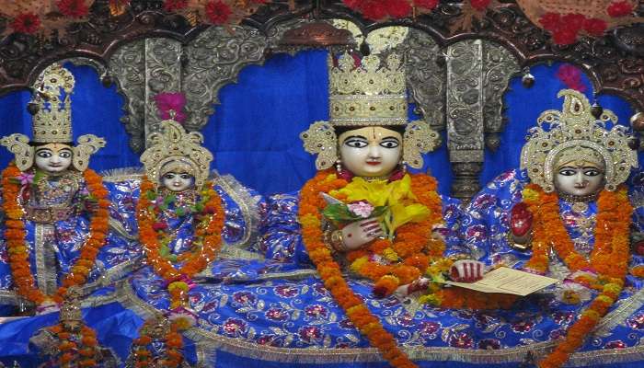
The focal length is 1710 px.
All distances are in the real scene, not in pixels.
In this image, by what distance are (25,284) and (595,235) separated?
3.19 meters

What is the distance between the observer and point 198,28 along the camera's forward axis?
925 cm

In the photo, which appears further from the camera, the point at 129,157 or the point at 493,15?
the point at 129,157

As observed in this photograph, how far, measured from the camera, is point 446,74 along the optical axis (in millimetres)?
10570

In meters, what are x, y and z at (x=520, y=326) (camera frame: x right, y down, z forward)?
(1.05, 0.75, 9.06)

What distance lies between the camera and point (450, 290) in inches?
360

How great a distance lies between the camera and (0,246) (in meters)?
9.70

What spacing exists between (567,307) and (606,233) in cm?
57

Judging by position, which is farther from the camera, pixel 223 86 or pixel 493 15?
pixel 223 86

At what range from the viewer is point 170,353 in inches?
348

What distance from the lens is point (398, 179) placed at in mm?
9688

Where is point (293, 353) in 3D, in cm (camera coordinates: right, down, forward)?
(-15, 89, 898)

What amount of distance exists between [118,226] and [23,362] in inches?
46.4

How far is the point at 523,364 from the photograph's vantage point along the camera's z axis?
354 inches

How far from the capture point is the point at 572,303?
29.8 ft

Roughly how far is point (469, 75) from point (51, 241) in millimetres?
2768

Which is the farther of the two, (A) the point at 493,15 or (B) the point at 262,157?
(B) the point at 262,157

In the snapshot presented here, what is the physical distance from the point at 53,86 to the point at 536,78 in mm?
2956

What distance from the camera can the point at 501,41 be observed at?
29.4 feet

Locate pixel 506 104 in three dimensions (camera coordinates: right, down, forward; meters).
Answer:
(1.14, -0.49, 10.56)

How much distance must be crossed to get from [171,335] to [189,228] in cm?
113
